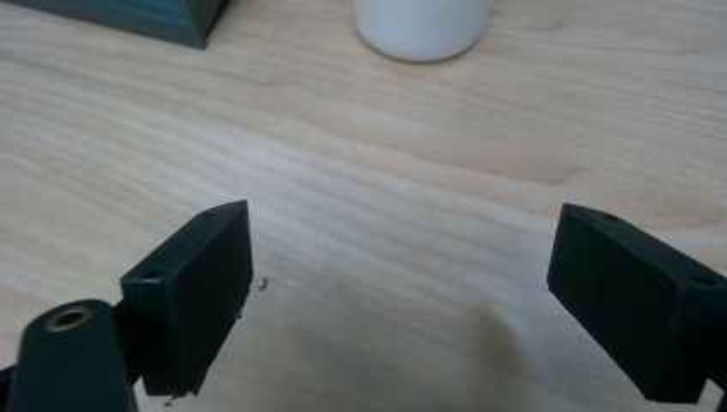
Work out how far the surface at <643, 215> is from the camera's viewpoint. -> 135 millimetres
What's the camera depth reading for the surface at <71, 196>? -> 142 millimetres
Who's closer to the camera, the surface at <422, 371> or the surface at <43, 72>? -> The surface at <422, 371>
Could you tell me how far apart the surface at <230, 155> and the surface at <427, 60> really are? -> 100 millimetres
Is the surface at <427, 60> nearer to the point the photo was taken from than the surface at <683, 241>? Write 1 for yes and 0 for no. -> 0
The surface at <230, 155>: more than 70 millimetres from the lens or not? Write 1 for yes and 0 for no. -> 1
